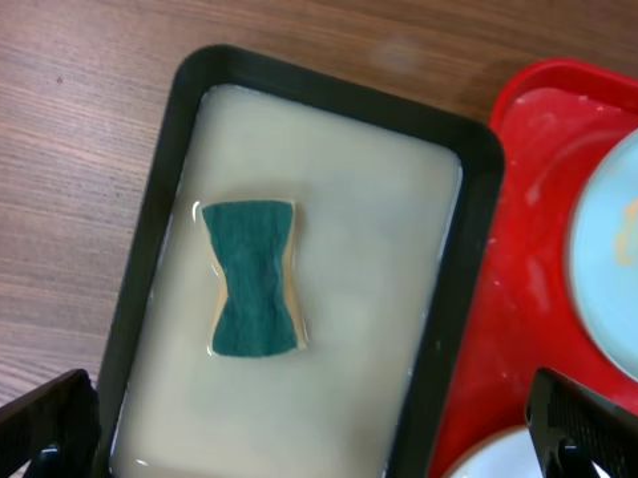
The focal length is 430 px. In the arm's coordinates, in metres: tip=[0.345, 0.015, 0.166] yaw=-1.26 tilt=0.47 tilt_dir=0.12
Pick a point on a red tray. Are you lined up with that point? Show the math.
Red tray: pixel (570, 106)
Where the gripper would land: (285, 299)
Error right in the picture: about 0.190 m
Error up in the picture: about 0.125 m
Picture right, in the arm's axes = (cos(yaw), sin(yaw)) = (cos(-1.26), sin(-1.26)) = (0.306, -0.952)
Picture up, in the arm's axes = (-sin(yaw), cos(yaw)) = (0.952, 0.306)
Move = error right * picture right + error up * picture up = 0.190 * (0.306, -0.952) + 0.125 * (0.952, 0.306) = (0.177, -0.143) m
Goal = tip + move = (0.345, 0.015) + (0.177, -0.143) = (0.522, -0.128) m
Length of the move = sqrt(0.177^2 + (-0.143)^2) = 0.228 m
Lined up (within 0.02 m)? 0.228 >= 0.02, so no
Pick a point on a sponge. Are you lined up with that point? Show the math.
Sponge: pixel (257, 331)
Where the gripper would land: (285, 299)
Error right in the picture: about -0.016 m
Error up in the picture: about -0.016 m
Picture right, in the arm's axes = (cos(yaw), sin(yaw)) = (cos(-1.26), sin(-1.26)) = (0.306, -0.952)
Picture up, in the arm's axes = (-sin(yaw), cos(yaw)) = (0.952, 0.306)
Move = error right * picture right + error up * picture up = -0.016 * (0.306, -0.952) + (-0.016) * (0.952, 0.306) = (-0.020, 0.010) m
Goal = tip + move = (0.345, 0.015) + (-0.020, 0.010) = (0.325, 0.025) m
Length of the move = sqrt((-0.020)^2 + 0.010^2) = 0.022 m
Lined up (within 0.02 m)? 0.022 >= 0.02, so no
